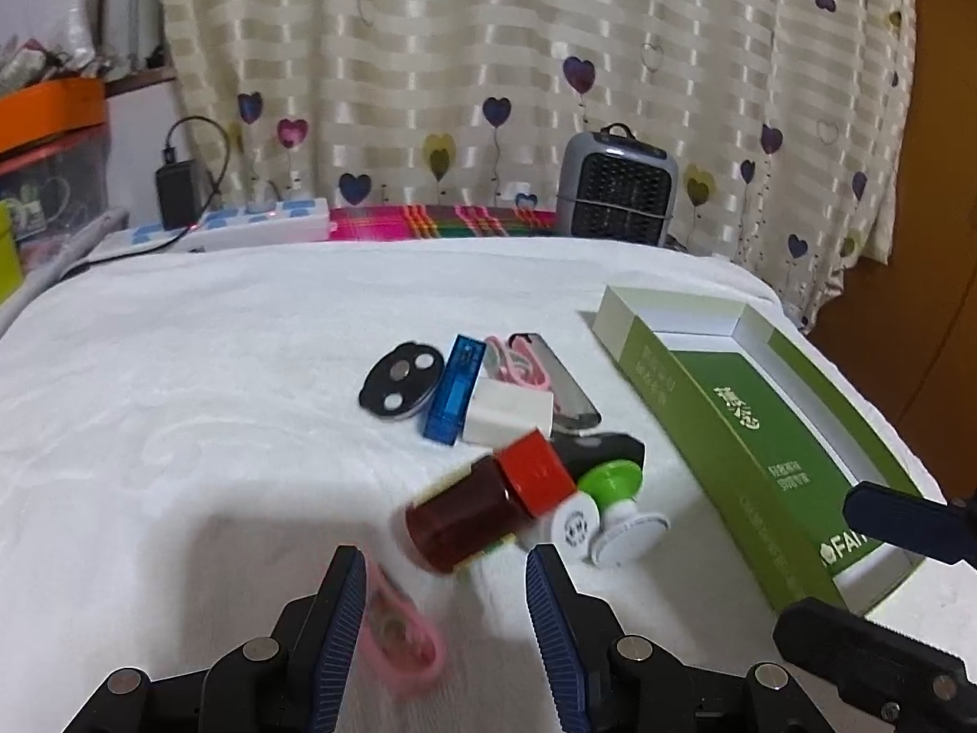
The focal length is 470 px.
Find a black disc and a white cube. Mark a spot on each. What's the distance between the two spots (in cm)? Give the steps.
Black disc: pixel (402, 383), depth ≈ 23.0 cm
White cube: pixel (509, 411), depth ≈ 21.4 cm
Gap across the image ≈ 5.2 cm
Depth gap = 23.0 - 21.4 = 1.6 cm
Distance = sqrt(gap across the image^2 + depth gap^2) = sqrt(5.2^2 + 1.6^2) = 5.4 cm
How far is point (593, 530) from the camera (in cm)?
17.2
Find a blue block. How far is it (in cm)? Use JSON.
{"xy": [453, 390], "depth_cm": 21.6}
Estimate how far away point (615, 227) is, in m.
0.411
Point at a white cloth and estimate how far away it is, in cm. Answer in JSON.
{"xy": [137, 453], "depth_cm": 19.4}
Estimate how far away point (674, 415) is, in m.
0.229
